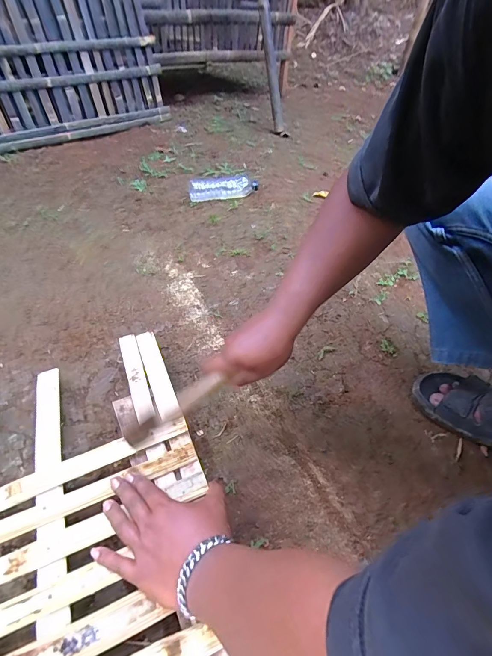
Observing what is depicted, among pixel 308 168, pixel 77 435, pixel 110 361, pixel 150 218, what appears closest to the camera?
pixel 77 435

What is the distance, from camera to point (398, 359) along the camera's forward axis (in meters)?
0.673

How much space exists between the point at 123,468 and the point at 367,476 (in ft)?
1.180

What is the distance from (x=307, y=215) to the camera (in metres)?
1.074

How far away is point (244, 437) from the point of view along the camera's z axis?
21.52 inches

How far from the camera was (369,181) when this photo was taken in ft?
1.154

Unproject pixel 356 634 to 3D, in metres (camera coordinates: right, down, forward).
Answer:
(0.049, 0.135, 0.148)

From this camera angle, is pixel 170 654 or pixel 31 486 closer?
pixel 170 654

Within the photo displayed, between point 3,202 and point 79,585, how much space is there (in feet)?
3.796

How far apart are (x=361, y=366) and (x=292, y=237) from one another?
0.472 metres

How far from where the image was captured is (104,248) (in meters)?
0.894

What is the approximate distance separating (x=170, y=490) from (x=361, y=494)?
27.6 cm

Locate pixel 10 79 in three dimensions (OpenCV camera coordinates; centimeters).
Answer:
(-91.0, -96.1, 129.7)

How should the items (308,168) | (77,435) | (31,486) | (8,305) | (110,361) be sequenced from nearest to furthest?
(31,486) < (77,435) < (110,361) < (8,305) < (308,168)

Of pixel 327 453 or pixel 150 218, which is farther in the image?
pixel 150 218

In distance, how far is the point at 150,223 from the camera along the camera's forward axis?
3.304ft

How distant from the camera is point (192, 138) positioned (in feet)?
4.885

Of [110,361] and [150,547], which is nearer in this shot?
[150,547]

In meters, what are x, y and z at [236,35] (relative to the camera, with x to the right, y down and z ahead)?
(-0.051, -1.548, 1.774)

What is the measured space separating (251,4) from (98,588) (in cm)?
241.1

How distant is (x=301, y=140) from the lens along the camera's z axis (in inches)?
60.44

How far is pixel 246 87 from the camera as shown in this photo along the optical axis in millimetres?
2303

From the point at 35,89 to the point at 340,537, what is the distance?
1.758 metres
